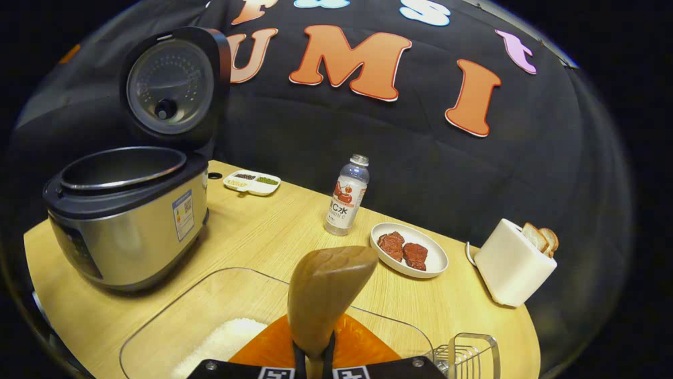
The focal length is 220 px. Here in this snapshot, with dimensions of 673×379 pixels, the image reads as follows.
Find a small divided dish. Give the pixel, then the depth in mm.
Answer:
[251,182], 634 mm

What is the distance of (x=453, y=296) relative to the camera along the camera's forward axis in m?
0.347

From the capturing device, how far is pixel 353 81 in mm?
623

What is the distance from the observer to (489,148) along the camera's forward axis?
22.91 inches

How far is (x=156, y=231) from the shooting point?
17.2 centimetres

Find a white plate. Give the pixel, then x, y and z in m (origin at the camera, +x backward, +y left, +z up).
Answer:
(427, 270), at (-0.409, -0.204, -0.190)

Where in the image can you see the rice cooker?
[126,220]

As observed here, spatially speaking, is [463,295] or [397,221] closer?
[463,295]

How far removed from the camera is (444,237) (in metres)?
0.633

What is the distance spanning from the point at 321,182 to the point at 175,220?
0.580 metres

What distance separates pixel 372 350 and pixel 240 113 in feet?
2.939

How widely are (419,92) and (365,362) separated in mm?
729

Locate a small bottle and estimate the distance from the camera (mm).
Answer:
(345,196), 456 mm

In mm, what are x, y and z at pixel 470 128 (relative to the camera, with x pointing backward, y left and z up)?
(-584, -441, 237)

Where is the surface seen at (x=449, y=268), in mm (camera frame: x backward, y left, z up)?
(-449, -287, -210)

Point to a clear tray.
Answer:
(195, 305)

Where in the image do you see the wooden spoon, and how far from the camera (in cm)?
(327, 294), 7.4 cm

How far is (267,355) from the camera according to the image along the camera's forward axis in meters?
0.068

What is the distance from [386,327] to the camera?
0.251 meters

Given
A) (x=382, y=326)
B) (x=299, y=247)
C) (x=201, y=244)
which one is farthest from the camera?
(x=299, y=247)

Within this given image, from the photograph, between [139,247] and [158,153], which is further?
[158,153]

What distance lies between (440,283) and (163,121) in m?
0.631

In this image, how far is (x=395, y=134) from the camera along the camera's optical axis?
65.3cm
